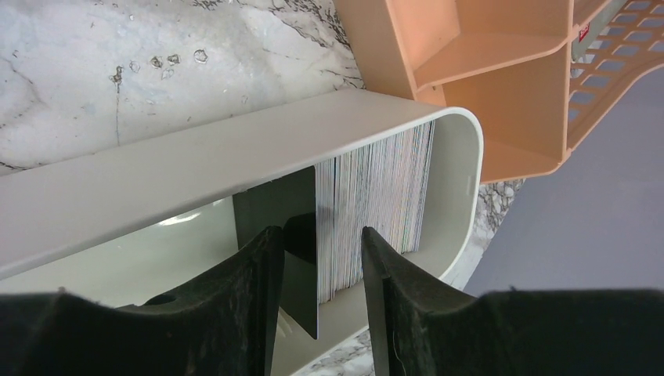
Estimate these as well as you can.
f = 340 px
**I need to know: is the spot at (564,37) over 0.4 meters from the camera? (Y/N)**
N.

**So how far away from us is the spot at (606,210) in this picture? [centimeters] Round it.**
36 centimeters.

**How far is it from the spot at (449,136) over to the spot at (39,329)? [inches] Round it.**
6 inches.

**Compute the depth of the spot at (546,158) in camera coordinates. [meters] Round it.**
0.22 meters.

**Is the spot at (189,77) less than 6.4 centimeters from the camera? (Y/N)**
N.

